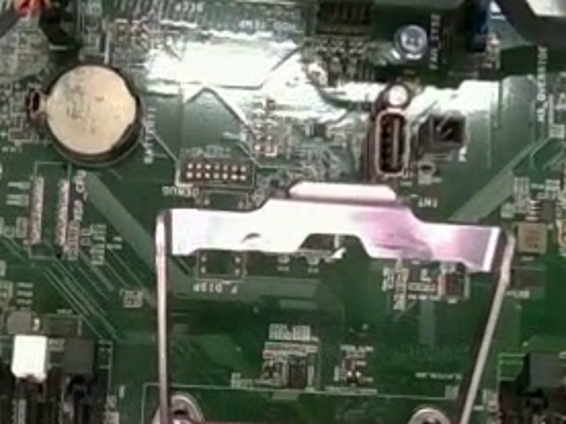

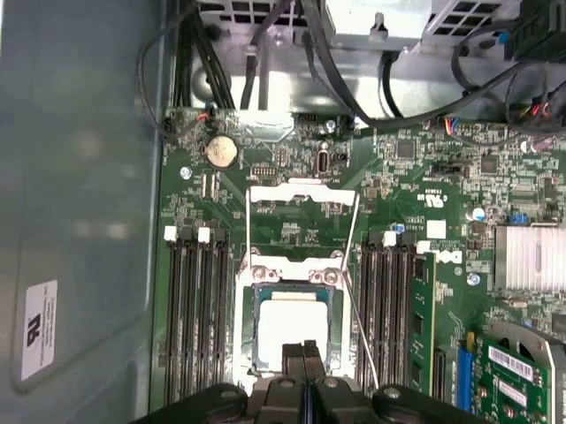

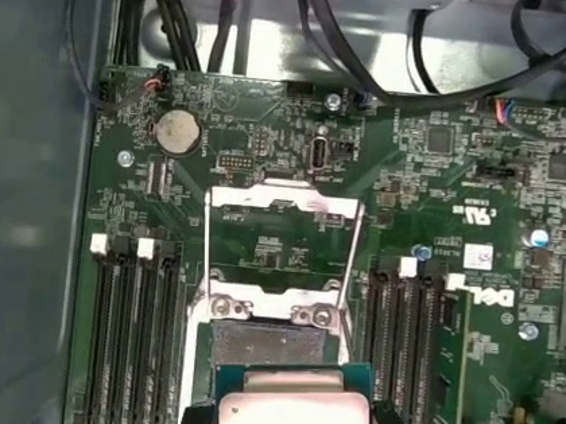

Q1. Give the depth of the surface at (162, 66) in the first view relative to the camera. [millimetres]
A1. 188 mm

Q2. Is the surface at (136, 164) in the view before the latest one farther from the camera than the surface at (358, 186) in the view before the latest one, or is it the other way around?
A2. the surface at (358, 186) in the view before the latest one

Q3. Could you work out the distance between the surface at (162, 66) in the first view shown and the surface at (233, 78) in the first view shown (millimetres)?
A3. 16 mm

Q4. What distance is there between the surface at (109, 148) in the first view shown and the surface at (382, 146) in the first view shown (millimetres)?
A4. 59 mm

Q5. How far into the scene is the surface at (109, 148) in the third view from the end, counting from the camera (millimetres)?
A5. 178 mm

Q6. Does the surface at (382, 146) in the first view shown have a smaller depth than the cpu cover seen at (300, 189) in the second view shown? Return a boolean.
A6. true

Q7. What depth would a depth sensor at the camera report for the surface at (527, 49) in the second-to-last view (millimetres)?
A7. 182 mm

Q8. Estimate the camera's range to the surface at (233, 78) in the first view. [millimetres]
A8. 189 mm

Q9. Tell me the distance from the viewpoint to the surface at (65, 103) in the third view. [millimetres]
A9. 217 mm

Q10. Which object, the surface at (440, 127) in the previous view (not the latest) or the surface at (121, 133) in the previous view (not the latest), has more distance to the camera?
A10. the surface at (440, 127) in the previous view (not the latest)

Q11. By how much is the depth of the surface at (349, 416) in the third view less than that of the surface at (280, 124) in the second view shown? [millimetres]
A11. 87 mm

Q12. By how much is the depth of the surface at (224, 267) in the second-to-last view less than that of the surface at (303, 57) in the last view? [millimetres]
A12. 41 mm

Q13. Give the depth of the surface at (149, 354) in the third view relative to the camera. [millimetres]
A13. 242 mm

